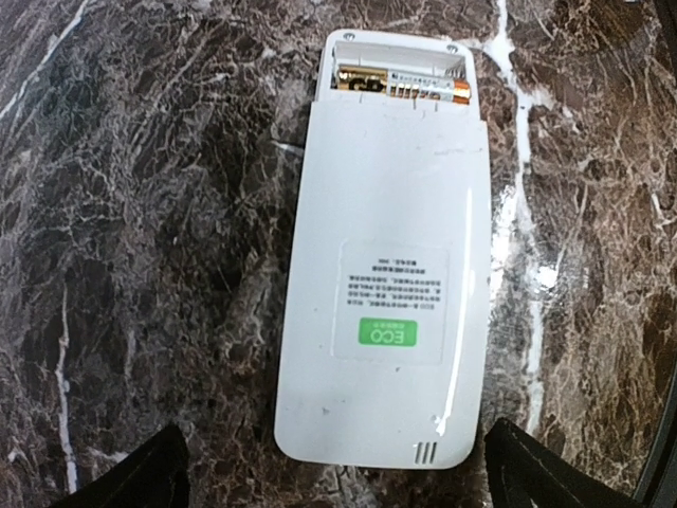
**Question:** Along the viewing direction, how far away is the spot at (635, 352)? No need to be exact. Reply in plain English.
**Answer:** From where the picture was taken, the spot at (635, 352) is about 10 centimetres away.

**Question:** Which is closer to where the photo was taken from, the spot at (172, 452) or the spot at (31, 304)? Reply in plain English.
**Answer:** Measured from the camera, the closer of the spot at (172, 452) and the spot at (31, 304) is the spot at (172, 452).

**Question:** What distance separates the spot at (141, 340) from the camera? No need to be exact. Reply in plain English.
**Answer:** Seen from the camera, the spot at (141, 340) lies at a depth of 11 centimetres.

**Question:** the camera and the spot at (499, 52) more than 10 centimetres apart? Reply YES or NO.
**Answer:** YES

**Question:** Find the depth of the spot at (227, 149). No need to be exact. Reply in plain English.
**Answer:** The spot at (227, 149) sits 12 centimetres from the camera.

